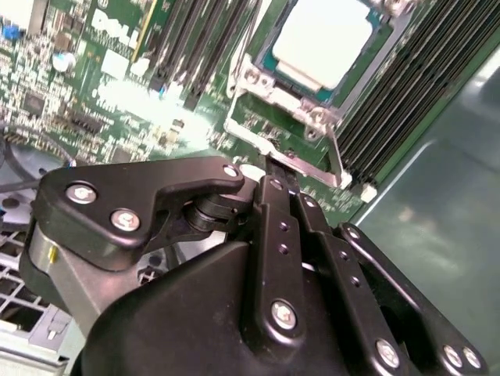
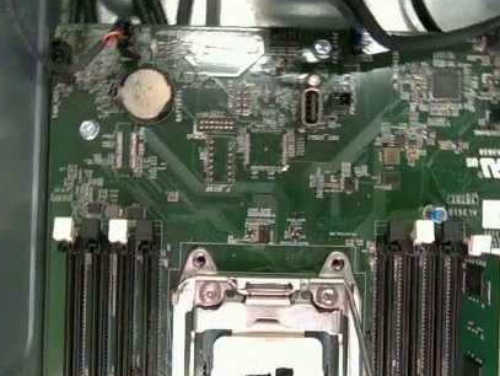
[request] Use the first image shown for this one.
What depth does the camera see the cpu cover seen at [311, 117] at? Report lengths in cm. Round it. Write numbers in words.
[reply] Nineteen centimetres
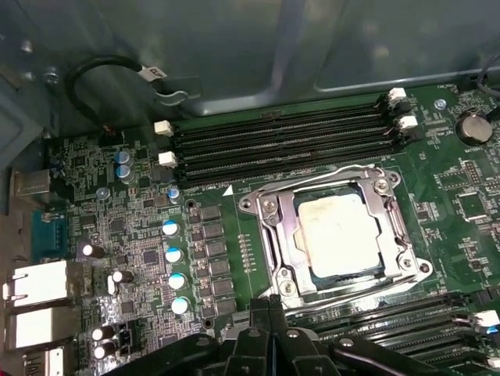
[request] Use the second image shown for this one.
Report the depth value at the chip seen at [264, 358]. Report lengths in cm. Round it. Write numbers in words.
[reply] Nineteen centimetres
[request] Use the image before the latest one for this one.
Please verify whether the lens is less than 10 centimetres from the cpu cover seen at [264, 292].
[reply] No
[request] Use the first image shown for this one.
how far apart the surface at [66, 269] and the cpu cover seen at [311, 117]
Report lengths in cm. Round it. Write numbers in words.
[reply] Sixteen centimetres
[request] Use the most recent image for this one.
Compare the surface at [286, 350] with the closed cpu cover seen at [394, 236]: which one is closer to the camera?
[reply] The surface at [286, 350]
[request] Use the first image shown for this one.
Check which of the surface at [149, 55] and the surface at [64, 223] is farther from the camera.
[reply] The surface at [149, 55]
